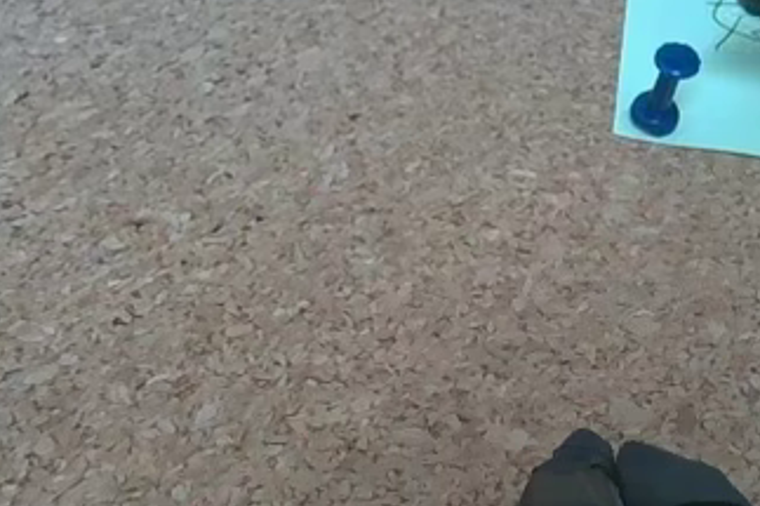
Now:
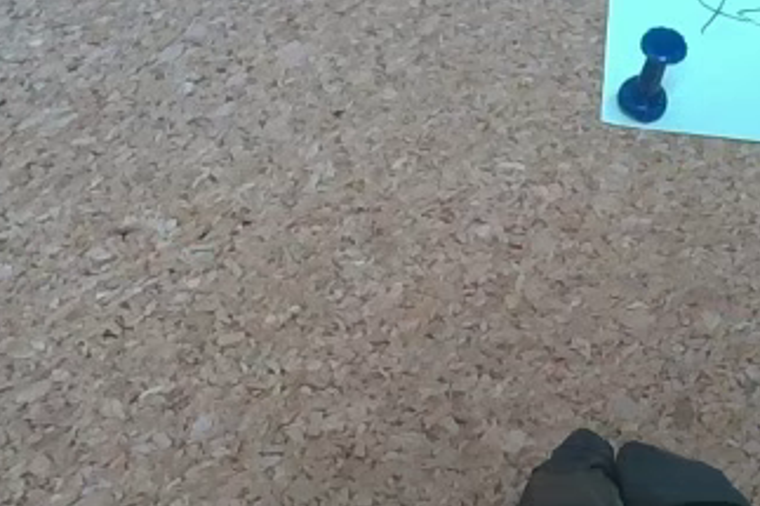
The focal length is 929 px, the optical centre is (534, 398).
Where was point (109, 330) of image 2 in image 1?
[119, 318]
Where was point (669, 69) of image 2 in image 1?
[681, 84]
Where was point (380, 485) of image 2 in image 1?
[381, 479]
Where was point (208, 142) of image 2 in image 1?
[225, 140]
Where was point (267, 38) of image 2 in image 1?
[287, 43]
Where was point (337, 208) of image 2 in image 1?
[349, 208]
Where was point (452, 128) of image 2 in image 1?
[466, 135]
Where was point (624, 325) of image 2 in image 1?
[630, 332]
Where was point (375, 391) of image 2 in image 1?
[379, 387]
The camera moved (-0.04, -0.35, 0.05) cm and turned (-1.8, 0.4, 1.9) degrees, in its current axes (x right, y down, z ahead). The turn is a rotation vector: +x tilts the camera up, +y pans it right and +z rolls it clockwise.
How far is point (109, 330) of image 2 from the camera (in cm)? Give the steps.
In image 1: (119, 318)
Lens distortion: small
Without the rotation = (119, 318) rotated by (1.8, -0.4, -1.9) degrees = (107, 302)
Shift in y = 302 − 330 = -28 px
Pixels from centre = 302 − 398 = -96 px
Depth = (focal length × move down − pixels from centre × move ahead) ÷ shift = (929 × (-0.35) − (-96) × 0.05) ÷ (-28) = (-325.15 − (-4.8)) ÷ (-28) = -320.35 ÷ (-28) = 11.4 cm
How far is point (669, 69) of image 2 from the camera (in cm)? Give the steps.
In image 1: (681, 84)
Lens distortion: small
Without the rotation = (681, 84) rotated by (1.8, -0.4, -1.9) degrees = (665, 47)
Shift in y = 47 − 69 = -22 px
Pixels from centre = 47 − 398 = -351 px
Depth = (focal length × move down − pixels from centre × move ahead) ÷ shift = (929 × (-0.35) − (-351) × 0.05) ÷ (-22) = (-325.15 − (-17.55)) ÷ (-22) = -307.6 ÷ (-22) = 14.0 cm
